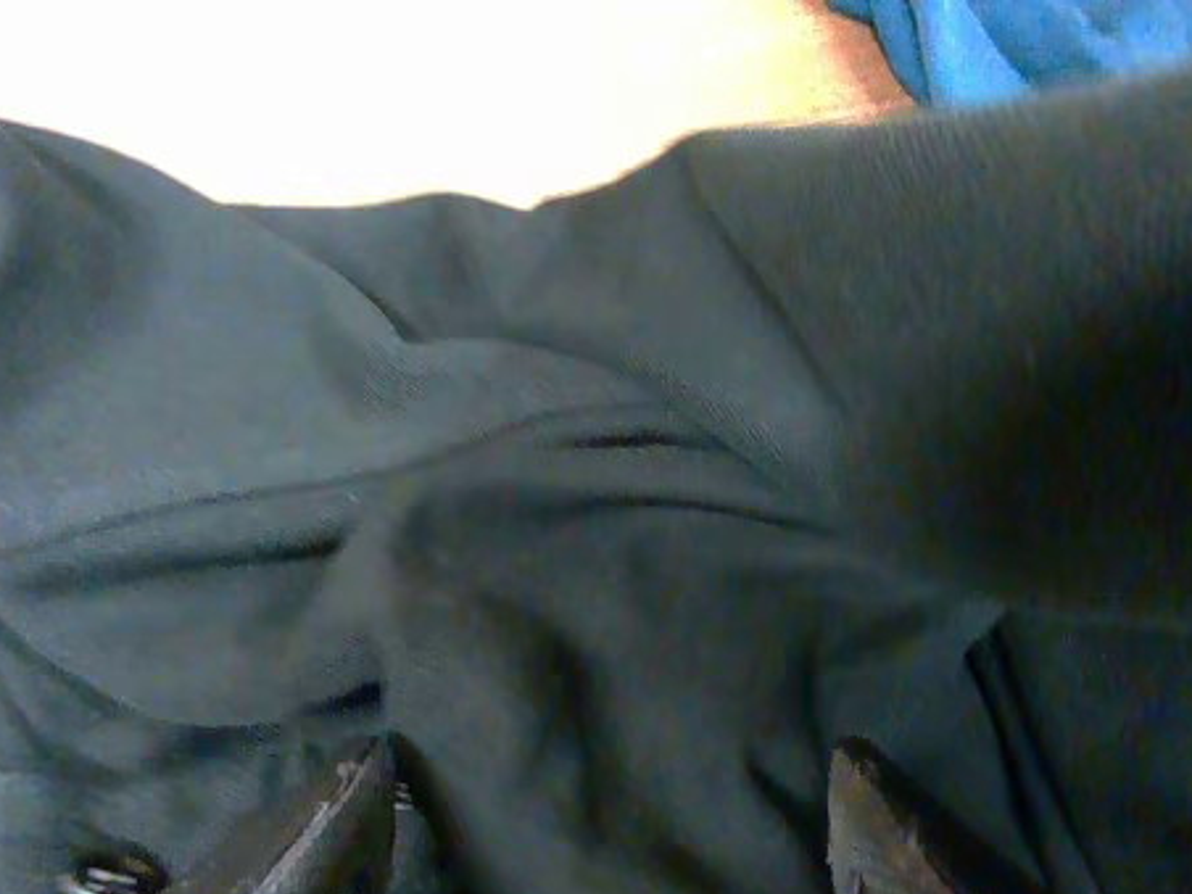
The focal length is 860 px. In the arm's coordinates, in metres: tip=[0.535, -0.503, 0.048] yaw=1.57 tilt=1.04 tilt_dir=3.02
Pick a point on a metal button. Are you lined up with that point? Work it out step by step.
Metal button: at (117, 882)
Spot straight below the gripper: (560, 833)
Error right in the picture ~ -0.059 m
Error up in the picture ~ -0.008 m
Picture right, in the arm's axes = (cos(yaw), sin(yaw)) = (cos(1.57), sin(1.57)) = (0.001, 1.000)
Picture up, in the arm's axes = (-sin(yaw), cos(yaw)) = (-1.000, 0.001)
Move = error right * picture right + error up * picture up = -0.059 * (0.001, 1.000) + (-0.008) * (-1.000, 0.001) = (0.008, -0.059) m
New position = tip + move = (0.535, -0.503) + (0.008, -0.059) = (0.543, -0.562) m
Length of the move = sqrt(0.008**2 + (-0.059)**2) = 0.060 m
Lined up (within 0.02 m)? 0.060 >= 0.02, so no
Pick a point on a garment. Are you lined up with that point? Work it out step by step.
Garment: at (900, 433)
Spot straight below the gripper: (560, 833)
Error right in the picture ~ 0.047 m
Error up in the picture ~ 0.056 m
Picture right, in the arm's axes = (cos(yaw), sin(yaw)) = (cos(1.57), sin(1.57)) = (0.001, 1.000)
Picture up, in the arm's axes = (-sin(yaw), cos(yaw)) = (-1.000, 0.001)
Move = error right * picture right + error up * picture up = 0.047 * (0.001, 1.000) + 0.056 * (-1.000, 0.001) = (-0.056, 0.047) m
New position = tip + move = (0.535, -0.503) + (-0.056, 0.047) = (0.479, -0.456) m
Length of the move = sqrt((-0.056)**2 + 0.047**2) = 0.073 m
Lined up (within 0.02 m)? 0.073 >= 0.02, so no
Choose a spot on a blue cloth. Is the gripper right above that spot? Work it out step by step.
Blue cloth: at (977, 51)
Spot straight below the gripper: (560, 833)
Error right in the picture ~ 0.116 m
Error up in the picture ~ 0.227 m
Picture right, in the arm's axes = (cos(yaw), sin(yaw)) = (cos(1.57), sin(1.57)) = (0.001, 1.000)
Picture up, in the arm's axes = (-sin(yaw), cos(yaw)) = (-1.000, 0.001)
Move = error right * picture right + error up * picture up = 0.116 * (0.001, 1.000) + 0.227 * (-1.000, 0.001) = (-0.227, 0.116) m
New position = tip + move = (0.535, -0.503) + (-0.227, 0.116) = (0.308, -0.387) m
Length of the move = sqrt((-0.227)**2 + 0.116**2) = 0.255 m
Lined up (within 0.02 m)? 0.255 >= 0.02, so no
